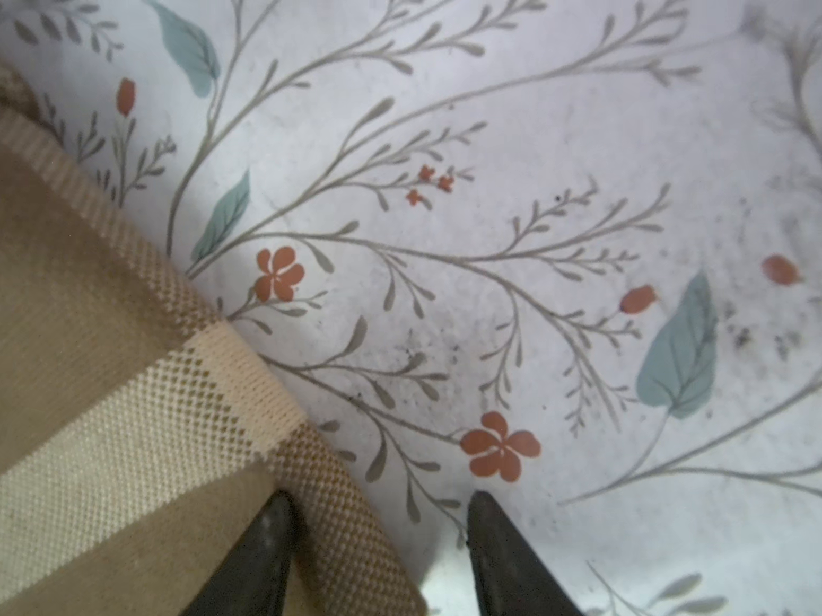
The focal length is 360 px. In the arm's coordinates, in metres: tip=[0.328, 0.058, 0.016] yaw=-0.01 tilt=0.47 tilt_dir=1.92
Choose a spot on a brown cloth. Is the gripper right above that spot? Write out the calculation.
Brown cloth: pixel (89, 431)
Going straight down, the gripper lands at: (383, 514)
Gap right in the image ≈ -0.076 m
Gap up in the image ≈ 0.020 m
Image right, in the arm's axes = (cos(yaw), sin(yaw)) = (cos(-0.01), sin(-0.01)) = (1.000, -0.010)
Image up, in the arm's axes = (-sin(yaw), cos(yaw)) = (0.010, 1.000)
Move = gap right × image right + gap up × image up = -0.076 × (1.000, -0.010) + 0.020 × (0.010, 1.000) = (-0.076, 0.021) m
Goal = tip + move = (0.328, 0.058) + (-0.076, 0.021) = (0.252, 0.079) m
Distance to move = √((-0.076)² + 0.021²) = 0.079 m
Lined up (within 0.02 m)? 0.079 ≥ 0.02, so no
